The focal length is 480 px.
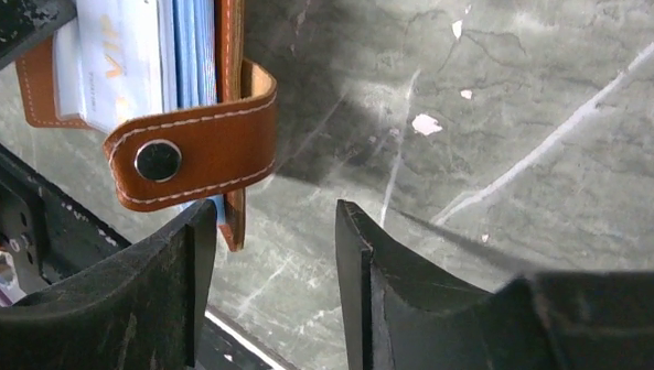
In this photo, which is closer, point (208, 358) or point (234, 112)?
point (234, 112)

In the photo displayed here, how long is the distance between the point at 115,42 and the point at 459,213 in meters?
0.138

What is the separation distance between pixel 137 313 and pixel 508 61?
0.104 meters

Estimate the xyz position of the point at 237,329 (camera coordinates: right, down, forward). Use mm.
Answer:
(-44, 71, 237)

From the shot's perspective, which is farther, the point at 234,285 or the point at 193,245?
the point at 234,285

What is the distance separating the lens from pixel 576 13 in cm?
11.2

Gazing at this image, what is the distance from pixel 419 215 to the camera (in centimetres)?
15.6

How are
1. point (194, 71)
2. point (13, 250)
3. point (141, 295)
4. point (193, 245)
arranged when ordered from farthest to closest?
1. point (13, 250)
2. point (194, 71)
3. point (193, 245)
4. point (141, 295)

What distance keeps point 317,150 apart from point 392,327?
0.106m

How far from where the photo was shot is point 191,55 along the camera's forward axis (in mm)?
155

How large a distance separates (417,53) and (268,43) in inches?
2.09

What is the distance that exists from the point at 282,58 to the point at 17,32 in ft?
0.364

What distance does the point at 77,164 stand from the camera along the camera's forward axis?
262mm

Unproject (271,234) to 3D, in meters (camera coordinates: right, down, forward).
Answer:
(-0.023, 0.020, 0.197)

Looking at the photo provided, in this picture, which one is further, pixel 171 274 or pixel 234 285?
pixel 234 285

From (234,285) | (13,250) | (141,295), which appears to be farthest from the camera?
(13,250)

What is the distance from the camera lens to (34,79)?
0.655ft

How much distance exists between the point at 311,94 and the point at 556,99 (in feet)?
0.241

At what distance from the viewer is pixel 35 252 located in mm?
314

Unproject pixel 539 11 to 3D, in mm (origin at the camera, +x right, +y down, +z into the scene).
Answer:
(51, -42, 115)

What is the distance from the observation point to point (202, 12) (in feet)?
0.483

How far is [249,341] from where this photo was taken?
0.770 feet

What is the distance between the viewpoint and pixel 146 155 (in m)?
0.111
